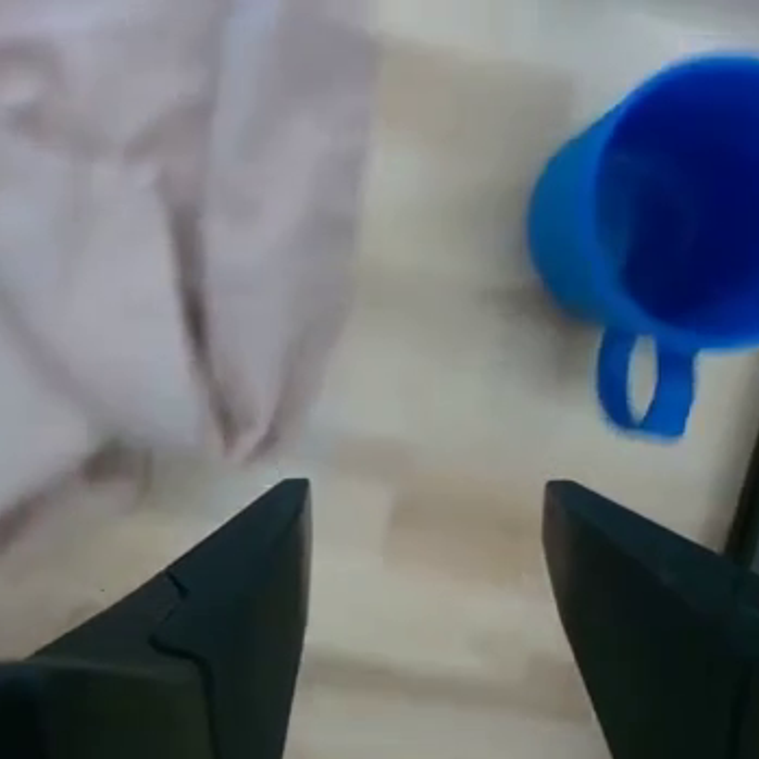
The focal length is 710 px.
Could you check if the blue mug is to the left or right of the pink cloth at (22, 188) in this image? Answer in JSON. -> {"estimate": "right"}
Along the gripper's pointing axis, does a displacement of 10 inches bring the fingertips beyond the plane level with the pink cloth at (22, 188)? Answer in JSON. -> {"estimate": true}
